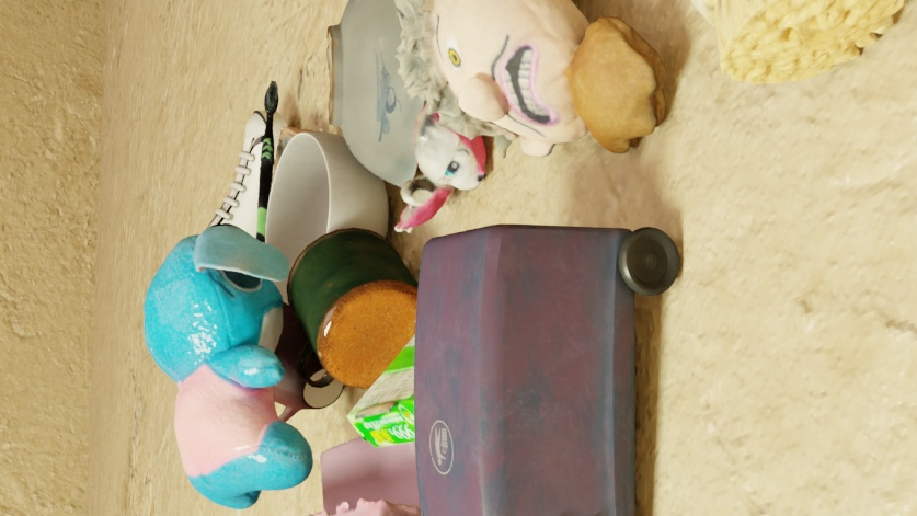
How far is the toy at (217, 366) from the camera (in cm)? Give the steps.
Edges: (208, 227), (244, 509)
True size across the view ≈ 20.0 cm
Size in the image = √((244 − 208)² + (509 − 227)²) = 284 px
Focal length ≈ 1010 px
Distance = focal length × true size ÷ size in the image = 1010 × 20.0 ÷ 284 = 71.1 cm
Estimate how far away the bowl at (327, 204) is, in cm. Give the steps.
Edges: (294, 134), (294, 262)
True size across the view ≈ 9.8 cm
Size in the image = 262 − 134 = 128 px
Distance = focal length × true size ÷ size in the image = 1010 × 9.8 ÷ 128 = 77.3 cm
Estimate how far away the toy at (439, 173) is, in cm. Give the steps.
Edges: (437, 113), (405, 232)
True size across the view ≈ 7.6 cm
Size in the image = √((437 − 405)² + (232 − 113)²) = 123 px
Distance = focal length × true size ÷ size in the image = 1010 × 7.6 ÷ 123 = 62.4 cm
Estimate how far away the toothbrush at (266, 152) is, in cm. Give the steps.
Edges: (272, 81), (261, 240)
True size across the view ≈ 14.8 cm
Size in the image = √((272 − 261)² + (240 − 81)²) = 159 px
Distance = focal length × true size ÷ size in the image = 1010 × 14.8 ÷ 159 = 94.0 cm
